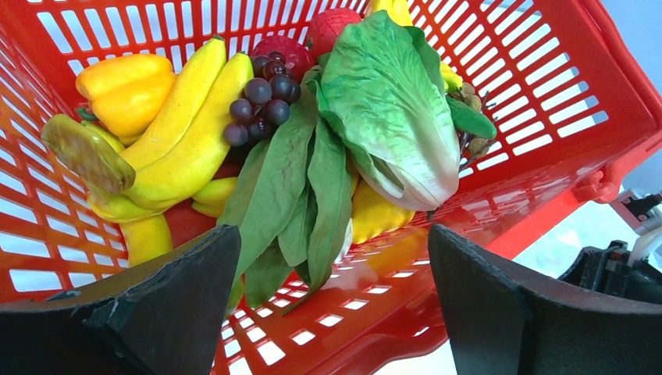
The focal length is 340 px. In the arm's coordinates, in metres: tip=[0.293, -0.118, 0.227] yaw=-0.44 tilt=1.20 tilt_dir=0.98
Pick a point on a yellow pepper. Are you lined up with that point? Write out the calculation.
Yellow pepper: at (125, 83)
Going straight down, the gripper lands at: (290, 251)
Offset right in the image ≈ -0.129 m
Offset up in the image ≈ 0.139 m
Image right, in the arm's axes = (cos(yaw), sin(yaw)) = (cos(-0.44), sin(-0.44)) = (0.905, -0.426)
Image up, in the arm's axes = (-sin(yaw), cos(yaw)) = (0.426, 0.905)
Move = offset right · image right + offset up · image up = -0.129 · (0.905, -0.426) + 0.139 · (0.426, 0.905) = (-0.058, 0.181) m
Target = tip + move = (0.293, -0.118) + (-0.058, 0.181) = (0.235, 0.063) m
Distance to move = √((-0.058)² + 0.181²) = 0.190 m
Lined up (within 0.02 m)? 0.190 ≥ 0.02, so no
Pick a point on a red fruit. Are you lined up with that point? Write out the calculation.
Red fruit: at (327, 25)
Going straight down, the gripper lands at: (290, 251)
Offset right in the image ≈ 0.043 m
Offset up in the image ≈ 0.241 m
Image right, in the arm's axes = (cos(yaw), sin(yaw)) = (cos(-0.44), sin(-0.44)) = (0.905, -0.426)
Image up, in the arm's axes = (-sin(yaw), cos(yaw)) = (0.426, 0.905)
Move = offset right · image right + offset up · image up = 0.043 · (0.905, -0.426) + 0.241 · (0.426, 0.905) = (0.142, 0.200) m
Target = tip + move = (0.293, -0.118) + (0.142, 0.200) = (0.435, 0.082) m
Distance to move = √(0.142² + 0.200²) = 0.245 m
Lined up (within 0.02 m)? 0.245 ≥ 0.02, so no
